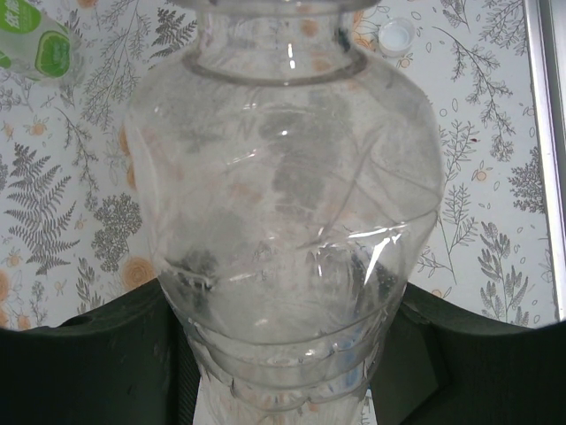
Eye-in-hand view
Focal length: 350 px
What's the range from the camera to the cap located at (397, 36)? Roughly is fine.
Roughly 30 cm from the viewpoint.
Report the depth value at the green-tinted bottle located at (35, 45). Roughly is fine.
Roughly 32 cm.
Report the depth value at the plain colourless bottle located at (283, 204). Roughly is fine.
Around 33 cm.
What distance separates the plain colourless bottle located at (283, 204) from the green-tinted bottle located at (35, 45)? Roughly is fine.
Just about 28 cm.
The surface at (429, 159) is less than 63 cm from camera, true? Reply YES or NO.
YES
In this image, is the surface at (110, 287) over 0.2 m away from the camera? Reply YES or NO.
YES
